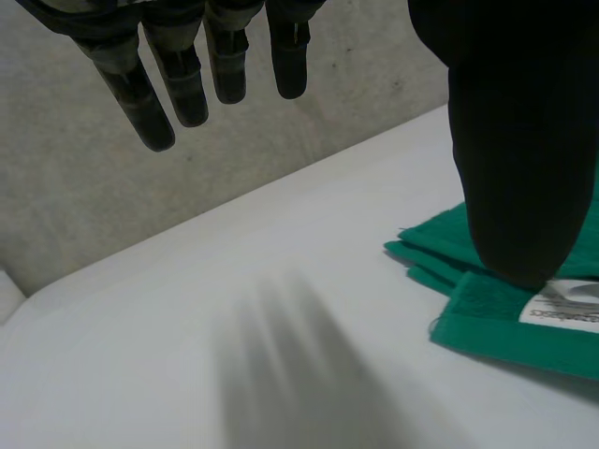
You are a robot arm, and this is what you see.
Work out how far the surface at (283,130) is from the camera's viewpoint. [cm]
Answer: 67.8
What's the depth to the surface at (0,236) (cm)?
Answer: 60.4
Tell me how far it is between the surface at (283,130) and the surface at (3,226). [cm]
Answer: 49.8
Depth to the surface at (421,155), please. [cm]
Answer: 57.9
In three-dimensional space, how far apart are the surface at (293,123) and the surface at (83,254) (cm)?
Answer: 44.4
